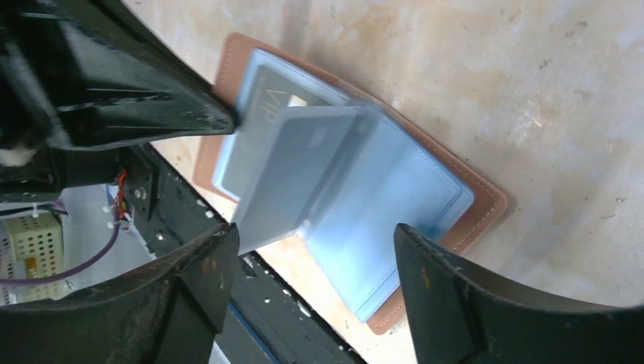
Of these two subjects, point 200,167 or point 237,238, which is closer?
point 237,238

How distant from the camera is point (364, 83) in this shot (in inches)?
6.84

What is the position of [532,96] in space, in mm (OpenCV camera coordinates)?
(81, -34, 126)

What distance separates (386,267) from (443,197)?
1.90 inches

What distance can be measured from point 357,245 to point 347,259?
1.2 cm

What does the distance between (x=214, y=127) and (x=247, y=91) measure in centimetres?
2.6

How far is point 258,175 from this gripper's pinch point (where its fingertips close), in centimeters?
3.5

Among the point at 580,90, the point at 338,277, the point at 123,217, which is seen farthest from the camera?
the point at 123,217

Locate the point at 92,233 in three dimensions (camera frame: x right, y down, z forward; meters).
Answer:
(-0.384, 0.082, 0.542)

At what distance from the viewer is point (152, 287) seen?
77 millimetres

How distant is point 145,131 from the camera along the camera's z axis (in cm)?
17.1

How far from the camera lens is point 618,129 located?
0.364 feet

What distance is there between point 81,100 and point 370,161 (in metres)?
0.139

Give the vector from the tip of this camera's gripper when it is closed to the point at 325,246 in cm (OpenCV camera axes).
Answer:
(0.6, 1.6, 4.5)

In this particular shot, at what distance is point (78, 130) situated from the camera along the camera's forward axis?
0.521ft

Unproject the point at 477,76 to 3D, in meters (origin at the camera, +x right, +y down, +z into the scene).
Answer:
(0.065, -0.045, 0.137)

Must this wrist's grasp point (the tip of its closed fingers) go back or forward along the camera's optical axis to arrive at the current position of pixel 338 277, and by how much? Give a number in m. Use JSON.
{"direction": "forward", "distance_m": 0.040}

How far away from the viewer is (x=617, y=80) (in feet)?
0.359

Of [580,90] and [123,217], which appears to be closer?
[580,90]

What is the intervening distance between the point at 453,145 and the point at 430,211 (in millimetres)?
32

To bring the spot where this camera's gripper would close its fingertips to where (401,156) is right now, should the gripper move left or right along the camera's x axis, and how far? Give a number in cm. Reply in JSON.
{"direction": "right", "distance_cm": 4.1}

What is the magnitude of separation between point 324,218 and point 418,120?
0.076 metres

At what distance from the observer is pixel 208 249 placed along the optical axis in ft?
0.357

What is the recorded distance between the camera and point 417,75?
154mm

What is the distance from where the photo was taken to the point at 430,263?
0.101 m

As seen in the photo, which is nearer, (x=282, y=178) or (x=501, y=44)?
(x=501, y=44)

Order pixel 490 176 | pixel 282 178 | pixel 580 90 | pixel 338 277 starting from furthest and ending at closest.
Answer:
pixel 338 277 > pixel 282 178 > pixel 490 176 > pixel 580 90
